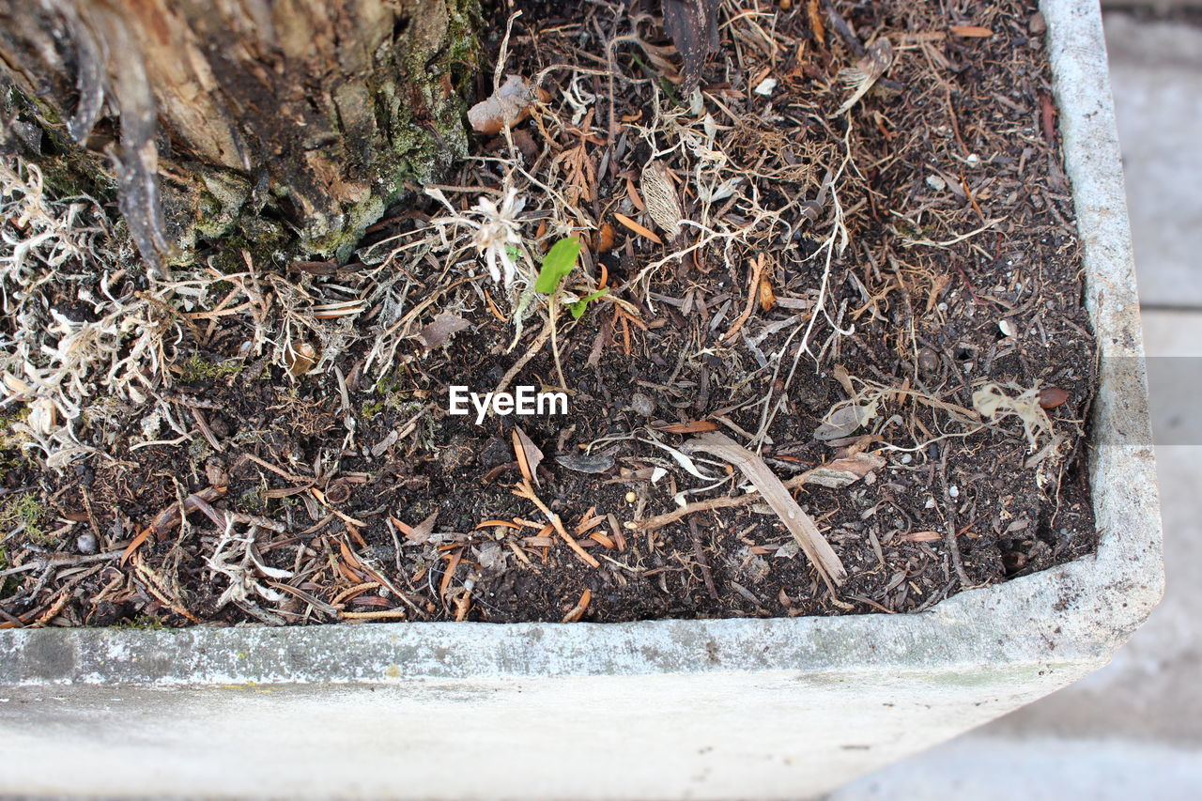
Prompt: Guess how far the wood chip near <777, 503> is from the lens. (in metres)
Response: 0.362 m

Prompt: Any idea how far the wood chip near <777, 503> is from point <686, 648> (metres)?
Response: 0.060 m

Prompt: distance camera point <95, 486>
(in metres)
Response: 0.363 m

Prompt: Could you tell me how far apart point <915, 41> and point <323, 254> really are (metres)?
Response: 0.245 m

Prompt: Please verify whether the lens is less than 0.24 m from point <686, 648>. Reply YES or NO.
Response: NO

